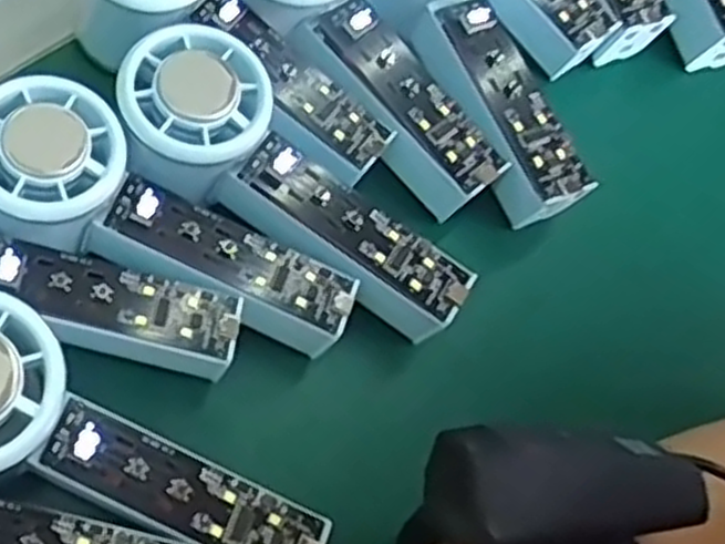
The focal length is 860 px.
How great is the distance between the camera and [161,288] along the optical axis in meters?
0.29

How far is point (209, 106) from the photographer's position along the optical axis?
0.30 m

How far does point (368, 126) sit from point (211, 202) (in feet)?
0.23

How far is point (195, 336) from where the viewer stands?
0.970ft

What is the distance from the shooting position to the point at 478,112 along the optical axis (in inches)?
14.39

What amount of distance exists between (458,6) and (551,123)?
6.2 cm

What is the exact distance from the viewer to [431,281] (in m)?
0.33

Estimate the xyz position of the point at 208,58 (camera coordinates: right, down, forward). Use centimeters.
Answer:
(-5.7, -7.9, 31.0)

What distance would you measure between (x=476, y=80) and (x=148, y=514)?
0.716 feet

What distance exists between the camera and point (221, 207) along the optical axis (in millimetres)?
341

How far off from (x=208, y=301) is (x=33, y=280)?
6.2cm

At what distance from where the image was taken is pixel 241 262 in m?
0.31

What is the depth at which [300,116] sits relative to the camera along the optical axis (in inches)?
13.43

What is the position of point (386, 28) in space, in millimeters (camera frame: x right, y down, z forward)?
(8, -99, 356)

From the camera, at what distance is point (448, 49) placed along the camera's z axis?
1.226ft

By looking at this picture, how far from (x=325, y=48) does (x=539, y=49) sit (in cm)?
11.4

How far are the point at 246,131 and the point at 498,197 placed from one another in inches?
4.75

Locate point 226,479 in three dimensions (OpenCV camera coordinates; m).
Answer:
(-0.046, 0.067, 0.281)
